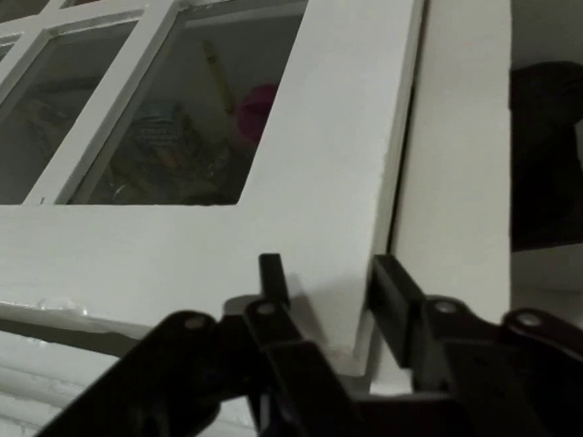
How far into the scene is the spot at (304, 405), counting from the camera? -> 0.085 metres
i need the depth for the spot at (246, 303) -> 0.140 metres
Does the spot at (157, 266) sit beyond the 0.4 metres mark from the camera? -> no
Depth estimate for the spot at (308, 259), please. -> 0.188 metres
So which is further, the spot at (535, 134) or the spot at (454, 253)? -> the spot at (535, 134)
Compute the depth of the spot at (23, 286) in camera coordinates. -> 0.220 metres
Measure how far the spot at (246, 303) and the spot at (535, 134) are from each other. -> 0.267 metres
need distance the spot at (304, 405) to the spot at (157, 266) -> 0.133 metres
